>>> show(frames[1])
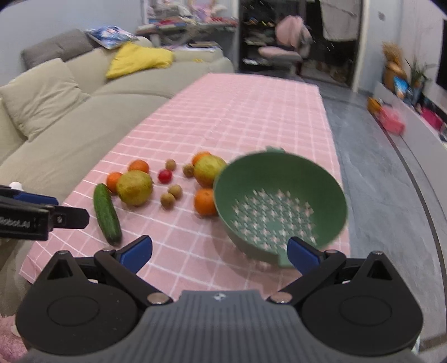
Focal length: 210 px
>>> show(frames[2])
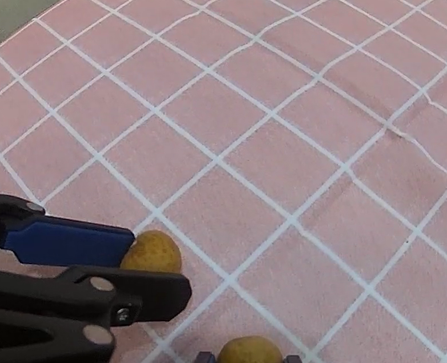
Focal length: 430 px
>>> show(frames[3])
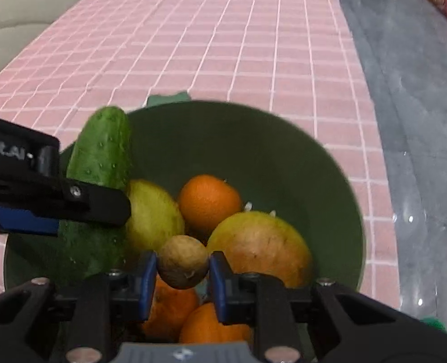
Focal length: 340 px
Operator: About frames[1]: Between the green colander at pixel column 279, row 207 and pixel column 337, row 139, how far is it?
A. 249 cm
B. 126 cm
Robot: B
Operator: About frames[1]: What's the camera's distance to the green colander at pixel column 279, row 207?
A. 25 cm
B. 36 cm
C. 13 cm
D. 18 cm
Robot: B
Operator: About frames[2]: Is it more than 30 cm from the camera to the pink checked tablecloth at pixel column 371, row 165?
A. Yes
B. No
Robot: B
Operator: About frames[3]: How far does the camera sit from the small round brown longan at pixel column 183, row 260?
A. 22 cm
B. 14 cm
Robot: B
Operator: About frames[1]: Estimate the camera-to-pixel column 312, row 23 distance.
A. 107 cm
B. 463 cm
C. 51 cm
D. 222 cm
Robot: D
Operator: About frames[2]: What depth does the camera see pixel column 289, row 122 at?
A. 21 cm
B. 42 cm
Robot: A
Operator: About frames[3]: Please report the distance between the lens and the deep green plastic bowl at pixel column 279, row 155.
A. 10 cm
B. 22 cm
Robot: B
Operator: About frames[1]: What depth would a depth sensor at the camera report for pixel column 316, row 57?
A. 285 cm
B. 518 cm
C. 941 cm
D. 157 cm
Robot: A
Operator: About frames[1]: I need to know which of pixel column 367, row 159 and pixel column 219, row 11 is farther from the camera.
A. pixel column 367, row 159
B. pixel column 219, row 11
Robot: B
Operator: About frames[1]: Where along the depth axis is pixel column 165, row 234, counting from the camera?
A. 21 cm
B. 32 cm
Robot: B
